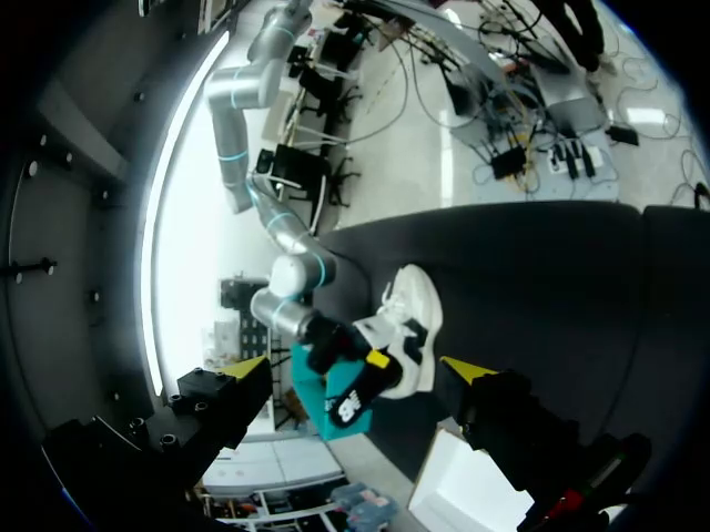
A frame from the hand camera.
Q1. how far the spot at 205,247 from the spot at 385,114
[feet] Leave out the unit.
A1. 9.1

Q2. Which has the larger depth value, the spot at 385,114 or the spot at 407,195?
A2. spot at 385,114

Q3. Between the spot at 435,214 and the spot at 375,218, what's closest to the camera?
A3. spot at 435,214

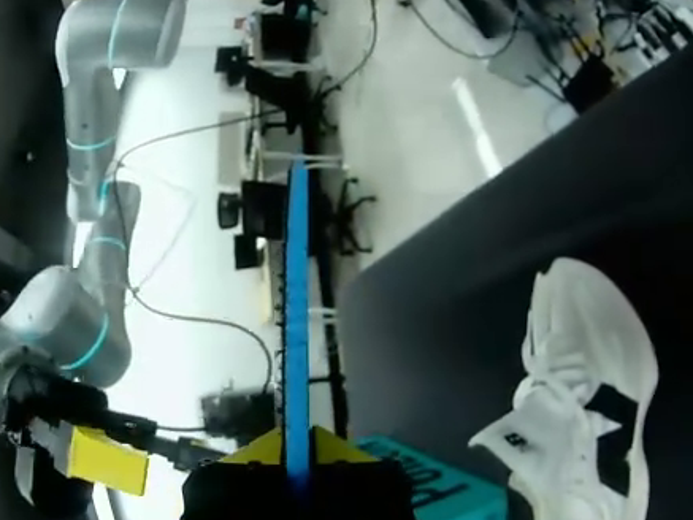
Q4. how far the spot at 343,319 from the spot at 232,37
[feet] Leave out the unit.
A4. 15.0

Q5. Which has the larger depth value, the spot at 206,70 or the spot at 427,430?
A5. spot at 206,70

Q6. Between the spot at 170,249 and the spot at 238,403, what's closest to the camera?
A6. spot at 238,403

